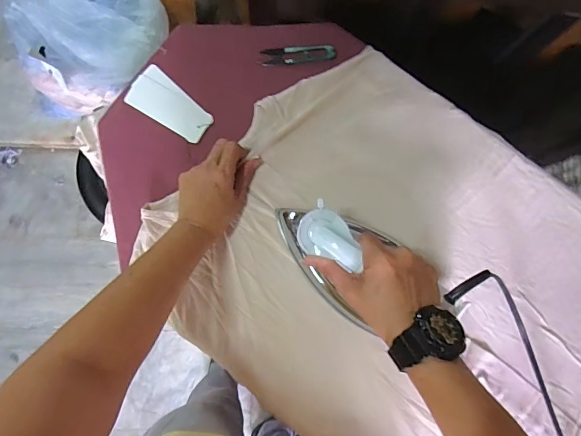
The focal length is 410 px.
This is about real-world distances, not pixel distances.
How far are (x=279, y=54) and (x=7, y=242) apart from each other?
4.028 feet

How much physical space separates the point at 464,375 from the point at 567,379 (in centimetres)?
26.1

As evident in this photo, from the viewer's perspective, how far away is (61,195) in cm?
137.0

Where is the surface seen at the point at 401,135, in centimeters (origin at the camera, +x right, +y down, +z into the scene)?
(14.7, -10.9, 53.7)

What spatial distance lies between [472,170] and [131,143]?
45.8 cm

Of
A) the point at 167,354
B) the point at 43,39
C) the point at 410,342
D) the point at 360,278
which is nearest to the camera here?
the point at 410,342

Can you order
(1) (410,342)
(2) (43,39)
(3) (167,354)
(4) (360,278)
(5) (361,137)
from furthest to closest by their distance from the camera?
(3) (167,354), (2) (43,39), (5) (361,137), (4) (360,278), (1) (410,342)

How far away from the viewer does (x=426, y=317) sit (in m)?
0.38

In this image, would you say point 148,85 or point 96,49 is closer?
point 148,85

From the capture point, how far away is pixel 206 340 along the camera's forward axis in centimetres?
53.0

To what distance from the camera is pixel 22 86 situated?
138.1 cm

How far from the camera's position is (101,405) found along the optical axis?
12.34 inches

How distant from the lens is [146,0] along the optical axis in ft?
3.65

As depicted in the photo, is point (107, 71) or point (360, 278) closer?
point (360, 278)

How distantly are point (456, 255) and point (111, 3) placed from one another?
1.13 m

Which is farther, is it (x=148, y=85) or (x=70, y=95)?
(x=70, y=95)

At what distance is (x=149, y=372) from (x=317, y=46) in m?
1.15

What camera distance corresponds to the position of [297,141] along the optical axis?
548 millimetres

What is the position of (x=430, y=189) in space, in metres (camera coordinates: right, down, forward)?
(0.185, -0.038, 0.538)

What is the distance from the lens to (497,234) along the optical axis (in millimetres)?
533

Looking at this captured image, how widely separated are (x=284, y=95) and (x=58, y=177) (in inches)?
43.95

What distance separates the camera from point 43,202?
136.8 centimetres

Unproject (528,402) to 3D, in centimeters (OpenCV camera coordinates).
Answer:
(29.7, 23.1, 50.8)
